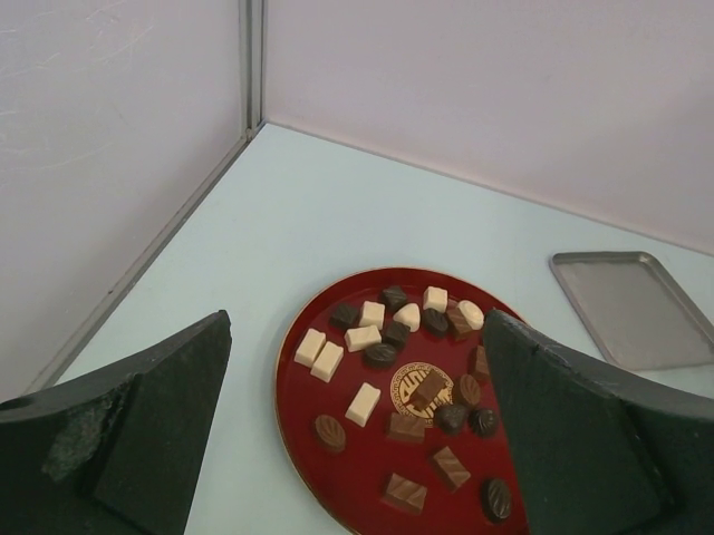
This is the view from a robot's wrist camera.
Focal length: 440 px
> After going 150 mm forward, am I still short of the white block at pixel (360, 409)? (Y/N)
N
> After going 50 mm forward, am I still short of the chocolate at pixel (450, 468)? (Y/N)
N
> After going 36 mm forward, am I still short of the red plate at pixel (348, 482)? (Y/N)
N
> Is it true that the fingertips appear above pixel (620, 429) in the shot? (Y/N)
Y
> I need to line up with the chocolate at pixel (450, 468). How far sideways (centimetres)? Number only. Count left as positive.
-8.1
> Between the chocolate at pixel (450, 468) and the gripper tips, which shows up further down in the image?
the chocolate at pixel (450, 468)
